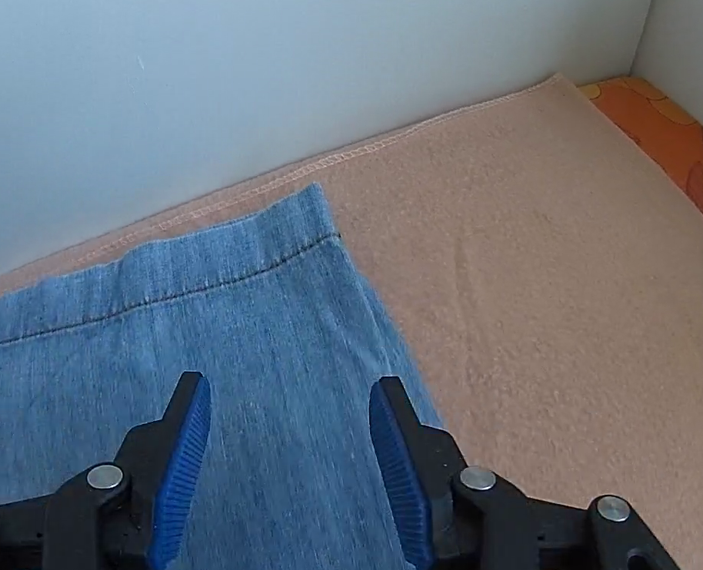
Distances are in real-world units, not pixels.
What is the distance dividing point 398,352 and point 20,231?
0.591 feet

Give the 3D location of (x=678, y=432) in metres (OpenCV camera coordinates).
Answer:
(0.133, 0.058, 0.151)

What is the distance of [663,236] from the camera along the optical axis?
20.7 cm

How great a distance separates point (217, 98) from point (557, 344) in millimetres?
175

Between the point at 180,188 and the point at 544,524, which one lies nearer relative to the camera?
the point at 544,524

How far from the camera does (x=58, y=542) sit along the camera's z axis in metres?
0.054

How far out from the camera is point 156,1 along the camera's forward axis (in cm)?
13.9

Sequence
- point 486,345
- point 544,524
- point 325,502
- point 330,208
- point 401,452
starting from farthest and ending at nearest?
point 330,208
point 486,345
point 325,502
point 401,452
point 544,524

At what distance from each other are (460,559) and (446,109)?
0.812ft

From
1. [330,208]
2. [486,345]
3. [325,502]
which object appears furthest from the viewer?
[330,208]

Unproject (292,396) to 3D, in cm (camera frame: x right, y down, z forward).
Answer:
(-2.1, 4.1, 16.9)

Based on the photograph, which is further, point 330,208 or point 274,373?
point 330,208

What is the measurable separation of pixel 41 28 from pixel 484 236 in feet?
0.650

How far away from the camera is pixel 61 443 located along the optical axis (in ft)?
0.498

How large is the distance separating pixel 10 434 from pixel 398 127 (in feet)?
0.812

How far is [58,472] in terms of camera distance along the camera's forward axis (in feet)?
0.476

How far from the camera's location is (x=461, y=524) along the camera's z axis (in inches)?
2.91

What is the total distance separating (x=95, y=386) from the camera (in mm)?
166

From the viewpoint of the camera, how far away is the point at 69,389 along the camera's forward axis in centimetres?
16.5

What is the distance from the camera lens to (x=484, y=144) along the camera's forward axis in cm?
24.0

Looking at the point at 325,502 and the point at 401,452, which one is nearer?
the point at 401,452

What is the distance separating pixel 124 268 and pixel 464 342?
14.9cm

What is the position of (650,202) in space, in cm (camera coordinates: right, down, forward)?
(16.5, -4.3, 22.0)
